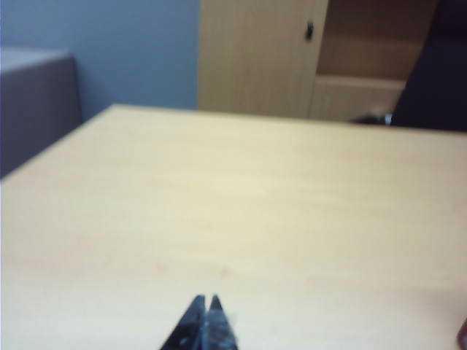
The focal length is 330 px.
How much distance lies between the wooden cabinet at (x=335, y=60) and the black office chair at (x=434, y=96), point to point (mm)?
~616mm
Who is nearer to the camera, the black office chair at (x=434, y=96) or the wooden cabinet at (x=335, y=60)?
the black office chair
